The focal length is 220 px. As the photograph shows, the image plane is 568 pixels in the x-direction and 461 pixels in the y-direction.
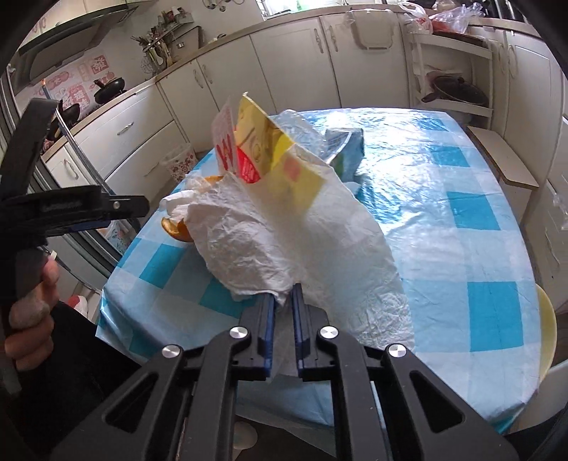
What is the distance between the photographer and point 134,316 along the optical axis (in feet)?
0.601

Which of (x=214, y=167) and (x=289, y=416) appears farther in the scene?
(x=214, y=167)

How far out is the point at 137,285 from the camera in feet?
0.701

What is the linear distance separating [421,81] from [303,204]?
0.980 metres

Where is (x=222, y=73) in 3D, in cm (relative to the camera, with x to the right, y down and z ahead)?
(-34.4, -92.2, 93.7)

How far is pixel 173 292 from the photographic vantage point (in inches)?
7.64

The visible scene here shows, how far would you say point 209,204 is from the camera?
0.142 meters

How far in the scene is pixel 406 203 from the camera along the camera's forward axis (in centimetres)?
19.1

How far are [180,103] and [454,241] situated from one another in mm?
1568

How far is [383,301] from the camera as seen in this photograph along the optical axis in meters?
0.107

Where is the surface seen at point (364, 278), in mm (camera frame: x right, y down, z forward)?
(44, 22, 114)

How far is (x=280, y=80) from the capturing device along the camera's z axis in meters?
0.920

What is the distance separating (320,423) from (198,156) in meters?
1.700

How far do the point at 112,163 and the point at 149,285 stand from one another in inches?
44.89

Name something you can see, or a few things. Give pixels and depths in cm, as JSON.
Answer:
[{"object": "thin white plastic bag", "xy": [284, 241], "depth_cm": 13.5}]

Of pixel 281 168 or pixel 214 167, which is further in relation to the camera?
pixel 214 167

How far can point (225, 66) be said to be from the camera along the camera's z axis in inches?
35.39

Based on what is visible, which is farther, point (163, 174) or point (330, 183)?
point (163, 174)
